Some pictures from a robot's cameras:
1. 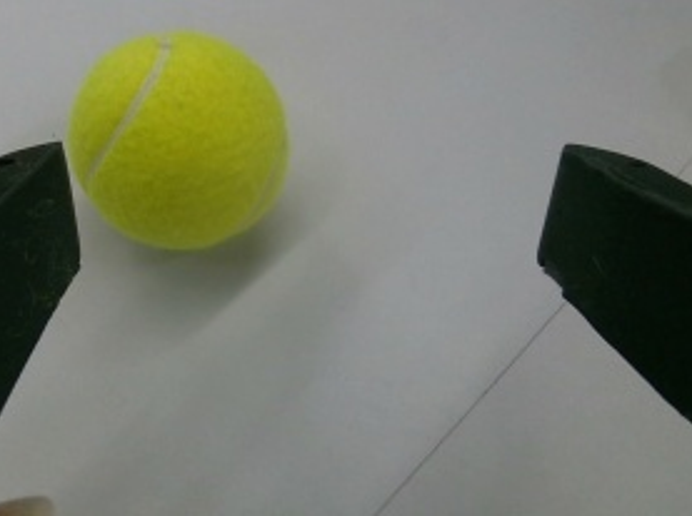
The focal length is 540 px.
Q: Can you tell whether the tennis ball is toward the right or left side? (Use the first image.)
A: left
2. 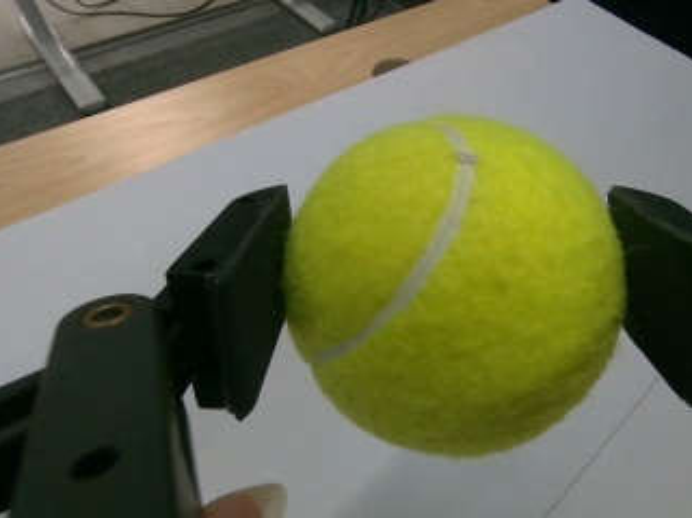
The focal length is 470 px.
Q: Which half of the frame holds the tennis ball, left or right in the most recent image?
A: right
